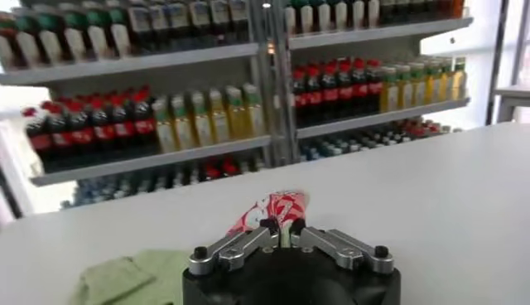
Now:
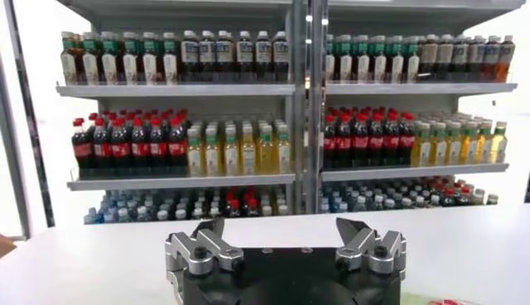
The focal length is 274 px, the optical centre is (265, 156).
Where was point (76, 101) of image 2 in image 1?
[22, 90]
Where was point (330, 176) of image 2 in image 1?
[305, 132]
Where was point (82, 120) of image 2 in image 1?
[33, 110]
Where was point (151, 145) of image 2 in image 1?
[117, 126]
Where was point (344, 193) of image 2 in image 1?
[321, 148]
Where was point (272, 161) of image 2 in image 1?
[246, 125]
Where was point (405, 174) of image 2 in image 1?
[376, 121]
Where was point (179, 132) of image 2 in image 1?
[144, 108]
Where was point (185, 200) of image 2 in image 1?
[163, 179]
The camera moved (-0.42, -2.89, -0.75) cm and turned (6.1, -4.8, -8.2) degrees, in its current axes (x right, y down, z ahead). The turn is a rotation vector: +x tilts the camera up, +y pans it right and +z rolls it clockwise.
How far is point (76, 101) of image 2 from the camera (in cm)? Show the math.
Match in image 1: (22, 90)
Lens distortion: small
Without the rotation = (22, 90) rotated by (-6.1, 4.8, 8.2) degrees = (74, 94)
Disparity in y = 94 − 101 = -7 px, too small to triangulate
Estimated depth ≈ 155.7 cm
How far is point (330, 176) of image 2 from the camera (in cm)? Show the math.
Match in image 1: (305, 132)
Lens distortion: small
Without the rotation = (305, 132) rotated by (-6.1, 4.8, 8.2) degrees = (330, 169)
Disparity in y = 169 − 176 = -7 px, too small to triangulate
Estimated depth ≈ 113.5 cm
